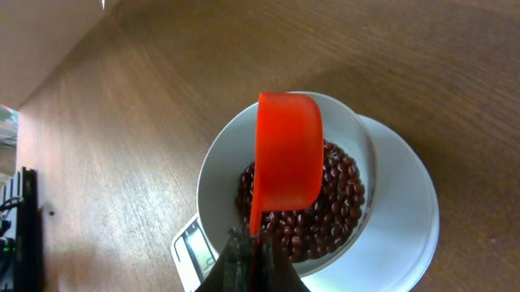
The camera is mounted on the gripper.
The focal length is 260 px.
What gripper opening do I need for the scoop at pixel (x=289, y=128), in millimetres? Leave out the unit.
27
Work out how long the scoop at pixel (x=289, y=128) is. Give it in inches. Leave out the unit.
2.0
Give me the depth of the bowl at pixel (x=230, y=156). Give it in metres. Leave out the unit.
0.208
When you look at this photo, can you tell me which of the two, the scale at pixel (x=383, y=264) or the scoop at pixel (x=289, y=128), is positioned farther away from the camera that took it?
scale
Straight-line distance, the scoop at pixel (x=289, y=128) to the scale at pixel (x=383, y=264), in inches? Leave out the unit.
4.5
